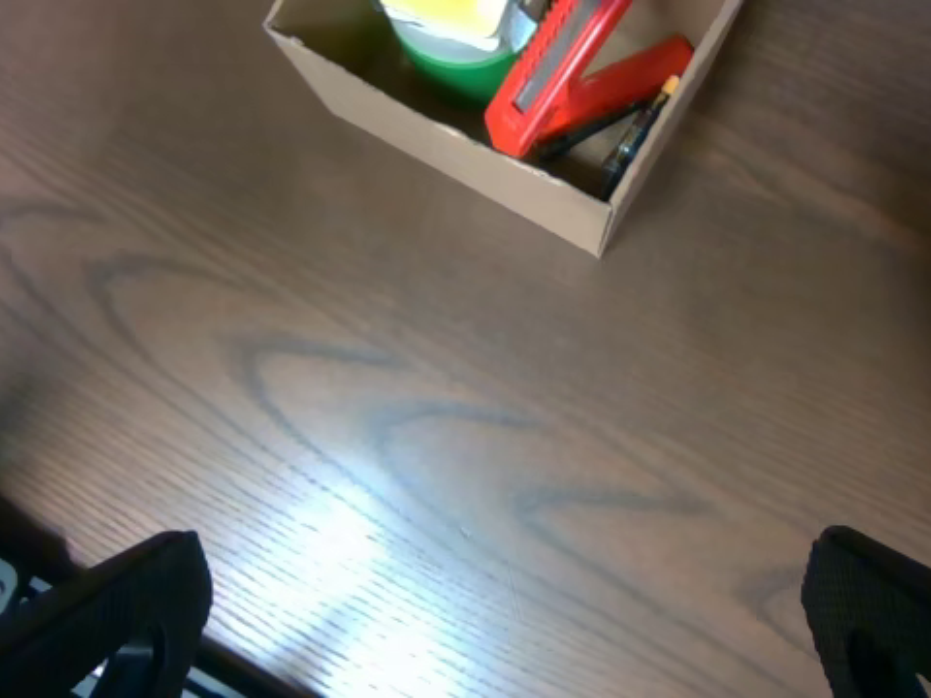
How far is the box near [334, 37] beyond where the jaws currently end, along the gripper axis?
0.314 metres
Which way is the box, left or right of the gripper jaws?
left
Vertical misalignment, gripper frame, to the box: how much and which way?
0.083 metres up
